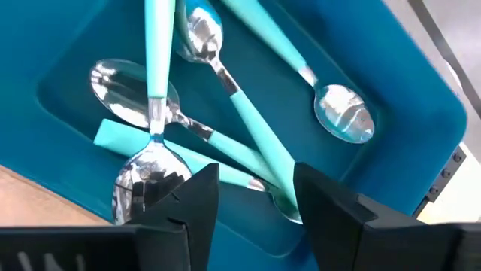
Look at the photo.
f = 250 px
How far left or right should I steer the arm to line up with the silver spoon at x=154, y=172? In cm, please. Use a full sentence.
The left-right offset of the silver spoon at x=154, y=172 with respect to the end effector is 5.2 centimetres to the left.
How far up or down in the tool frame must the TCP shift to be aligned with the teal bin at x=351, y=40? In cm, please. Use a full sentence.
The TCP, moving up or down in the end effector's frame to center on the teal bin at x=351, y=40, needs to go 5.7 centimetres up.
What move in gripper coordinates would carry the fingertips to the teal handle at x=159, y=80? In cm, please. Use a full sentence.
Measured from the fingertips in the end effector's frame, the teal handle at x=159, y=80 lies 5.4 centimetres to the left, 3.6 centimetres up and 4.1 centimetres forward.
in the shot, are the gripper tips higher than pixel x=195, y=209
Yes.
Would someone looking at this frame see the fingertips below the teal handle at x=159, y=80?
Yes.
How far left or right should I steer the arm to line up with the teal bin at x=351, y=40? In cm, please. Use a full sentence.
The left-right offset of the teal bin at x=351, y=40 with respect to the end effector is 7.3 centimetres to the right.
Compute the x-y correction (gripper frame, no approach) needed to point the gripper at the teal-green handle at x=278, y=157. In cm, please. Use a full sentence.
Aligning the claw with the teal-green handle at x=278, y=157 in the tool frame takes 1.7 centimetres to the right and 2.2 centimetres down.
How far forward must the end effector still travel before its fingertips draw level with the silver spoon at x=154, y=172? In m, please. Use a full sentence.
In the gripper's forward direction, the gap from the tips to the silver spoon at x=154, y=172 measures 0.009 metres.
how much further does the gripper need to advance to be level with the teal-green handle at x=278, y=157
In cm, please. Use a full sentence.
The gripper's remaining advance to be level with the teal-green handle at x=278, y=157 is 6.4 centimetres.
